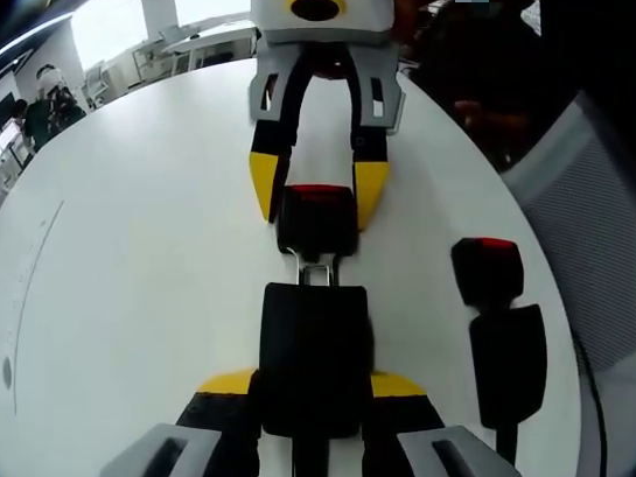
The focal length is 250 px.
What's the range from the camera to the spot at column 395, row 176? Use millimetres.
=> 212
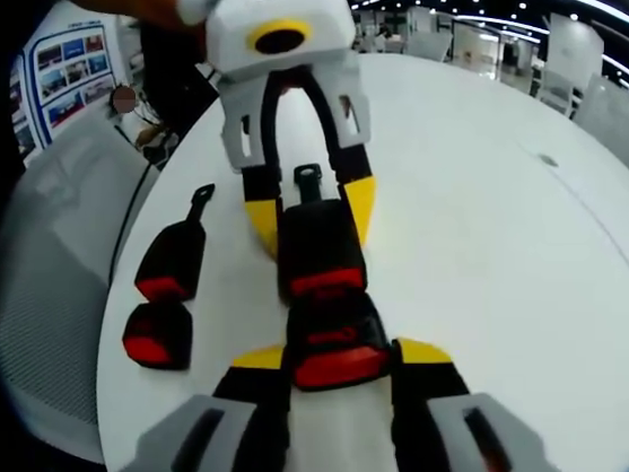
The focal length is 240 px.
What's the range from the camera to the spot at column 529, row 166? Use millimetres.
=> 211
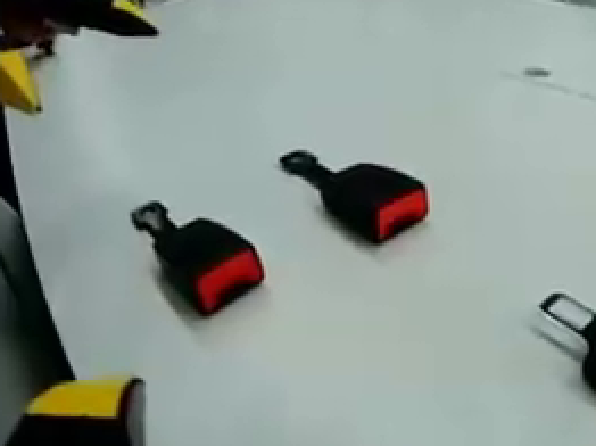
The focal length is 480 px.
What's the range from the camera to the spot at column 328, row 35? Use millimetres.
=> 829
